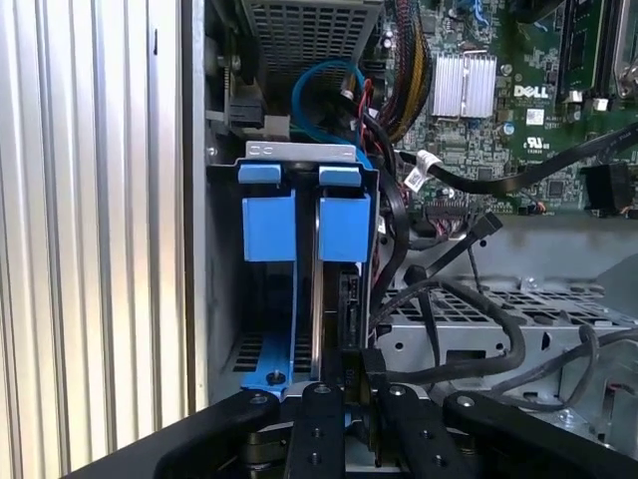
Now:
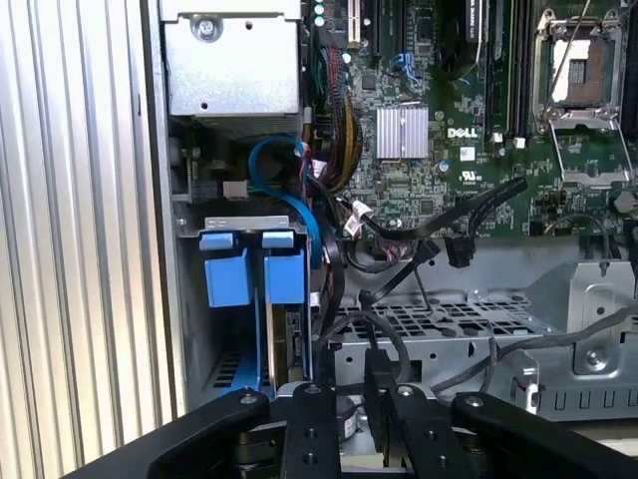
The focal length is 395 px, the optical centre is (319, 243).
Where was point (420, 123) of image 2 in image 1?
[486, 75]
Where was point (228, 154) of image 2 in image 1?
[266, 88]
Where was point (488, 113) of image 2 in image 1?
[564, 69]
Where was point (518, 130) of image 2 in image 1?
[602, 88]
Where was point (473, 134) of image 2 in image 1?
[543, 94]
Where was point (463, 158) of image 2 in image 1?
[529, 121]
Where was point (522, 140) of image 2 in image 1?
[605, 101]
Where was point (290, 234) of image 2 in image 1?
[356, 170]
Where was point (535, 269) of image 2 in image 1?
[600, 258]
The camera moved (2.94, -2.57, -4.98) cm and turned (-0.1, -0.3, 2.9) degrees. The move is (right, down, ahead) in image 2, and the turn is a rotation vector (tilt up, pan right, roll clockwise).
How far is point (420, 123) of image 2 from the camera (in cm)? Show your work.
Same point in image 1: (486, 75)
Lens distortion: small
With the camera's turn undone = (486, 75) rotated by (0.1, 0.3, -2.9) degrees = (480, 66)
Shift in x = 480 − 420 = 60 px
Pixels from centre = 480 − 319 = 161 px
Depth = (focal length × move right − pixels from centre × move ahead) ÷ shift = (395 × 2.94 − 161 × (-4.98)) ÷ 60 = (1161.3 − (-801.78)) ÷ 60 = 1963.08 ÷ 60 = 32.7 cm
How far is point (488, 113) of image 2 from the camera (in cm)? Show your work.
Same point in image 1: (564, 69)
Lens distortion: small
With the camera's turn undone = (564, 69) rotated by (0.1, 0.3, -2.9) degrees = (558, 55)
Shift in x = 558 − 488 = 70 px
Pixels from centre = 558 − 319 = 239 px
Depth = (focal length × move right − pixels from centre × move ahead) ÷ shift = (395 × 2.94 − 239 × (-4.98)) ÷ 70 = (1161.3 − (-1190.22)) ÷ 70 = 2351.52 ÷ 70 = 33.6 cm
